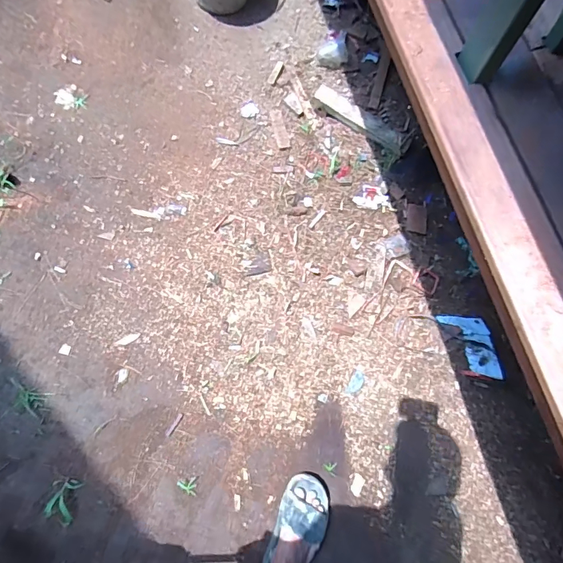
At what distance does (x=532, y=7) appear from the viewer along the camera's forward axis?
48.3cm

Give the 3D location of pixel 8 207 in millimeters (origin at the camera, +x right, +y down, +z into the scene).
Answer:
(-762, -207, 1148)

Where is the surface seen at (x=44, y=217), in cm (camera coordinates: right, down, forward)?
(-67.2, -18.1, 116.7)

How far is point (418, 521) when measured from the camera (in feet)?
3.28

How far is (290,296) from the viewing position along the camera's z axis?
44.20 inches

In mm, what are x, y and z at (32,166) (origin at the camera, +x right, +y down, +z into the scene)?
(-718, -333, 1187)

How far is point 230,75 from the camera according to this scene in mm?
1298

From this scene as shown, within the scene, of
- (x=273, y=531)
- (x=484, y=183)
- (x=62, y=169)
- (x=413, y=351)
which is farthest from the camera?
(x=62, y=169)

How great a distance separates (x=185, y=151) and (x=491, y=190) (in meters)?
0.95

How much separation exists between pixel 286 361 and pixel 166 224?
522 mm

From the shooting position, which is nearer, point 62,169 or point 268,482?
point 268,482

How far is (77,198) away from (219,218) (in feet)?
1.36

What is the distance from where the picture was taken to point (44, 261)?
1.14 metres

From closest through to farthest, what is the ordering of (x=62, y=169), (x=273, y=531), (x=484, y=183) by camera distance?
(x=484, y=183), (x=273, y=531), (x=62, y=169)

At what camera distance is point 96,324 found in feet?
3.62

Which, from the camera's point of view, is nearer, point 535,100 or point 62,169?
point 535,100

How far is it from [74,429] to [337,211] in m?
0.90

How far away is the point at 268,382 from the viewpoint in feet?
3.56

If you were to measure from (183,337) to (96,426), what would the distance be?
0.30m

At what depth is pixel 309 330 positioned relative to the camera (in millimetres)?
1113

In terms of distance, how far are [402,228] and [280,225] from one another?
0.36 meters

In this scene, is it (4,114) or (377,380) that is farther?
(4,114)

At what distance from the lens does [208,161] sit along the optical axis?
123.5cm
